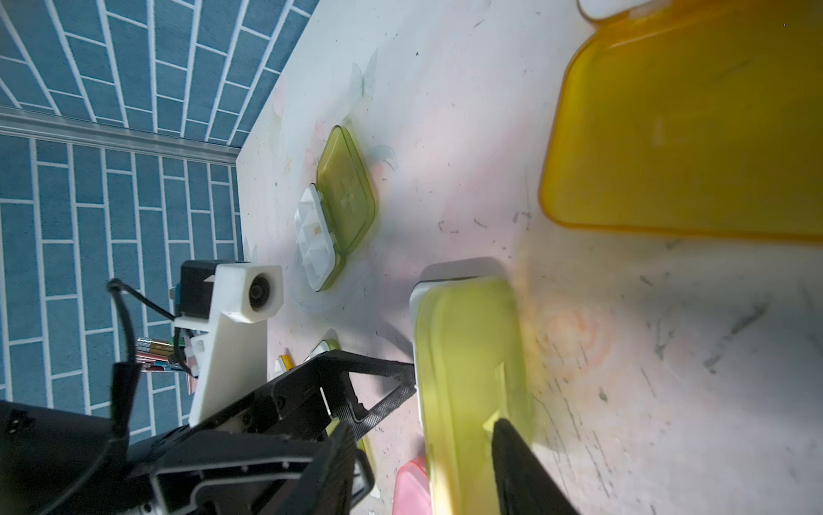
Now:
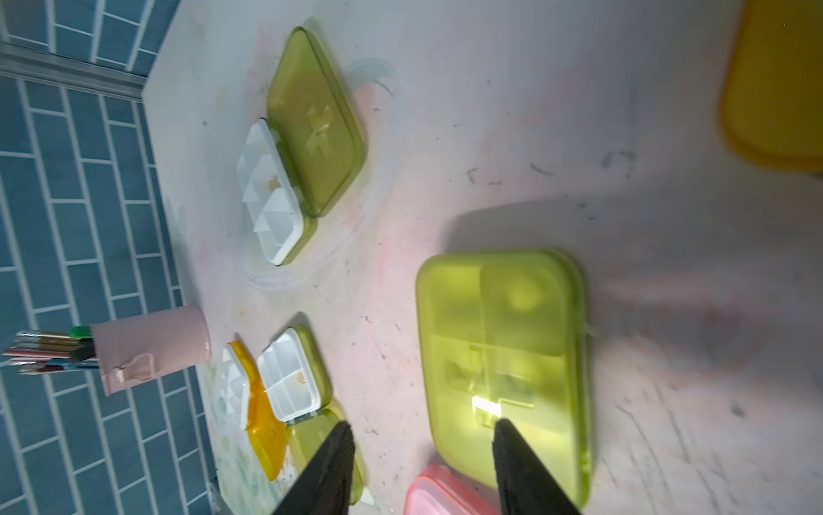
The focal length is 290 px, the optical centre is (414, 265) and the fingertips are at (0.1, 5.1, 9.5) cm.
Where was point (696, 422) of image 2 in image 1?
[581, 407]
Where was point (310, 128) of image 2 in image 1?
[343, 191]
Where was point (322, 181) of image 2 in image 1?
[349, 228]
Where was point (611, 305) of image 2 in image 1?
[525, 319]
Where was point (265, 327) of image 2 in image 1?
[307, 341]
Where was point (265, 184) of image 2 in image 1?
[312, 230]
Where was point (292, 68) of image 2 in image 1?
[333, 149]
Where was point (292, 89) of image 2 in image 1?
[333, 164]
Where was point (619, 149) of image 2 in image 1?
[521, 211]
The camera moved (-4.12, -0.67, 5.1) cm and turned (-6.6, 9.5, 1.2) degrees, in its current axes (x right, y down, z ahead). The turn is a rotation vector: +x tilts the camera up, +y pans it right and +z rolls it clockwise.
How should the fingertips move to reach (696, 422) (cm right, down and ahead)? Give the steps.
Match in image 1: (581, 407)
Lens distortion: small
Corrected for the turn = (581, 407) rotated by (6.6, -9.5, -1.2) degrees = (519, 356)
Parallax in x = 519 - 696 = -177 px
Pixels from centre = 519 - 414 = 105 px
Depth = (focal length * move right - pixels from centre * move ahead) / parallax = (290 * (-4.12) - 105 * 5.1) / (-177) = (-1194.8 - 535.5) / (-177) = -1730.3 / (-177) = 9.8 cm
Right of the camera: about 9.6 cm
Down from the camera: about 4.9 cm
From the fingertips = (right, down, depth) - fingertips = (9.6, 4.9, 9.8) - (0.1, 5.1, 9.5) = (9.5, -0.2, 0.3) cm
Between the fingers? no
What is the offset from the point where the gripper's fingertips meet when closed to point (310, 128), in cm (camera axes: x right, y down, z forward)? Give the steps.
Match in image 1: (343, 191)
Lens distortion: small
Corrected for the turn = (343, 191) rotated by (6.6, -9.5, -1.2) degrees = (283, 151)
Parallax in x = 283 - 310 = -27 px
Pixels from centre = 283 - 414 = -131 px
Depth = (focal length * move right - pixels from centre * move ahead) / parallax = (290 * (-4.12) - (-131) * 5.1) / (-27) = (-1194.8 - (-668.1)) / (-27) = -526.7 / (-27) = 19.5 cm
Right of the camera: about -7.0 cm
Down from the camera: about -8.6 cm
From the fingertips = (right, down, depth) - fingertips = (-7.0, -8.6, 19.5) - (0.1, 5.1, 9.5) = (-7.1, -13.7, 10.0) cm
Between the fingers? no
